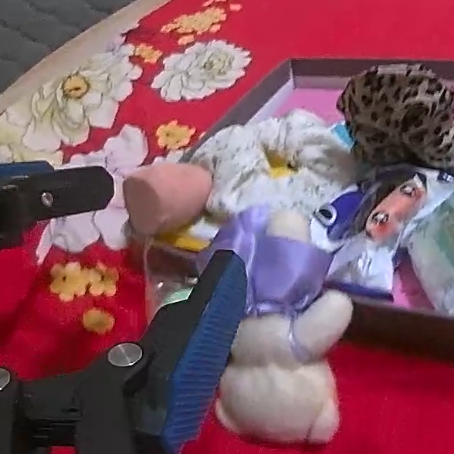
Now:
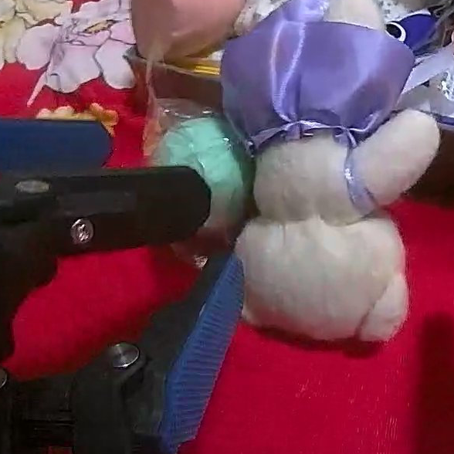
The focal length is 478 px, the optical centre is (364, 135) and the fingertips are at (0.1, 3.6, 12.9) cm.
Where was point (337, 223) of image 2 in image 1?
[286, 368]
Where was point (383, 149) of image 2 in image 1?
[313, 322]
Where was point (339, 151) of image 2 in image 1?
[284, 323]
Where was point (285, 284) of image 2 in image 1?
[254, 407]
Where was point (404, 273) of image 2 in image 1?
[335, 399]
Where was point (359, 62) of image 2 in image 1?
[292, 267]
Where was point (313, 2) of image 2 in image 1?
[261, 211]
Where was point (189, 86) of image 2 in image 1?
[174, 261]
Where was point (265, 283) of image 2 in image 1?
[241, 406]
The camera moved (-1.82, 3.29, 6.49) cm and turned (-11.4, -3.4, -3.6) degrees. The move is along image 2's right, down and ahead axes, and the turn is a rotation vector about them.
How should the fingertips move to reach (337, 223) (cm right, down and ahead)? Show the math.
Match in image 1: (286, 368)
Lens distortion: too large to triangulate
Depth ≈ 12.8 cm
Right of the camera = (x - centre x) · depth / focal length = (337 - 364) · 12.8 / 478 = -0.7 cm
Down from the camera = (y - centre y) · depth / focal length = (223 - 135) · 12.8 / 478 = 2.4 cm
Offset = (right, down, depth) - fingertips = (-0.7, 2.4, 12.8) - (0.1, 3.6, 12.9) = (-0.8, -1.2, -0.1) cm
If I closed now, would that point be between the fingertips? maybe
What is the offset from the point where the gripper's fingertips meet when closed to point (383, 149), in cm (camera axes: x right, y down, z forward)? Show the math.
Match in image 1: (313, 322)
Lens distortion: too large to triangulate
Depth ≈ 12.7 cm
Right of the camera = (x - centre x) · depth / focal length = (383 - 364) · 12.7 / 478 = 0.5 cm
Down from the camera = (y - centre y) · depth / focal length = (149 - 135) · 12.7 / 478 = 0.4 cm
Offset = (right, down, depth) - fingertips = (0.5, 0.4, 12.7) - (0.1, 3.6, 12.9) = (0.4, -3.2, -0.2) cm
If I closed now, would that point be between the fingertips? no
